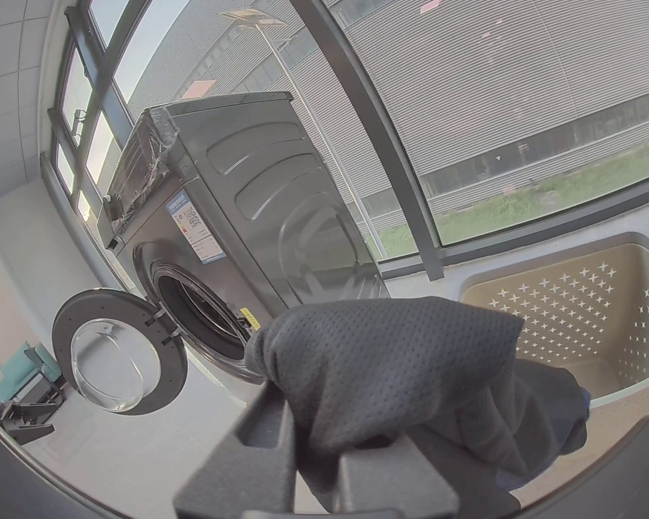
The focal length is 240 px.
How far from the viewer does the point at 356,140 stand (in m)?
0.898

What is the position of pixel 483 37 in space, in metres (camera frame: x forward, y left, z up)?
(0.517, -0.552, 0.710)

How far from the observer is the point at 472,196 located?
881 mm

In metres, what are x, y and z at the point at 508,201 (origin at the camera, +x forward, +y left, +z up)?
(0.833, -0.750, 0.213)

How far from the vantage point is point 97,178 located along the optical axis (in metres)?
1.943

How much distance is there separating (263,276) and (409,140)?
0.797 m

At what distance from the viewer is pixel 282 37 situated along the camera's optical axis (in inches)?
28.43

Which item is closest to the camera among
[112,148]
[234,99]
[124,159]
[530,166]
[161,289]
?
[124,159]

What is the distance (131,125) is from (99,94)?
1.261 feet

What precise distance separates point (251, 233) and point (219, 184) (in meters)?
0.087

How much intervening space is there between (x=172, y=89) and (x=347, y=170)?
3.771 ft

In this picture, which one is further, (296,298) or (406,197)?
(406,197)

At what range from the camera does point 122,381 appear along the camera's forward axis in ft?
1.820

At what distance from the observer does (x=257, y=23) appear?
70.7cm

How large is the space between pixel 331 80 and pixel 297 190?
62.3cm

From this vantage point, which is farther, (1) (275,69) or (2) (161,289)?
(1) (275,69)

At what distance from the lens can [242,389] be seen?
736 mm

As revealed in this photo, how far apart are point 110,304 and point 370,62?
1.173 m

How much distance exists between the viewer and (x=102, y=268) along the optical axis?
302.3 cm

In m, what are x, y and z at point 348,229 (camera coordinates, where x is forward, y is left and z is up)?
(0.625, -0.063, 0.076)

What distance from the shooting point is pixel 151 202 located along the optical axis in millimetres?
328

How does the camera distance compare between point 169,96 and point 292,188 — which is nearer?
point 292,188

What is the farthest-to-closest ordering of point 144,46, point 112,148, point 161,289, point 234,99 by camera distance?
point 112,148
point 144,46
point 161,289
point 234,99
